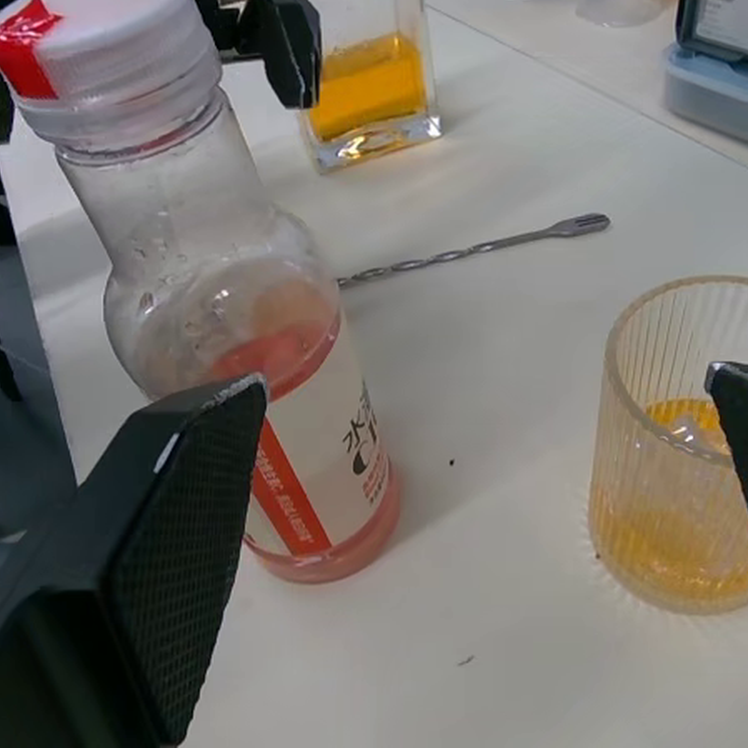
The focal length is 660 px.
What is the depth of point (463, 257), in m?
0.360
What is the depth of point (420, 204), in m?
0.400
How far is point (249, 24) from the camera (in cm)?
21.7
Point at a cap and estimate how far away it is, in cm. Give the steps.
Pixel: (105, 57)
Edge pixels: (16, 101), (198, 15)
Span in pixels = √((198 − 16)² + (101 − 15)²) = 201 px
Actual span ≈ 3.7 cm
Distance from the camera = focal length × actual span / span in pixels = 660 × 3.7 / 201 = 12.1 cm
